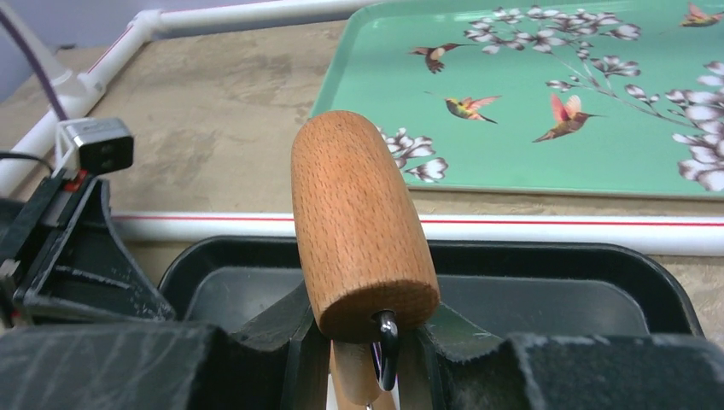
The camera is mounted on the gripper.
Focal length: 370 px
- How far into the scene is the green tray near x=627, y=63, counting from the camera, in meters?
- 0.355 meters.
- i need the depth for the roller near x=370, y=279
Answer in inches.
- 2.9 inches.
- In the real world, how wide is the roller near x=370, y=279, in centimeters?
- 2.8 centimeters.
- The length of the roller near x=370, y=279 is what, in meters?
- 0.068 meters.
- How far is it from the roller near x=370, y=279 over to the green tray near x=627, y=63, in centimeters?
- 40.7 centimeters.
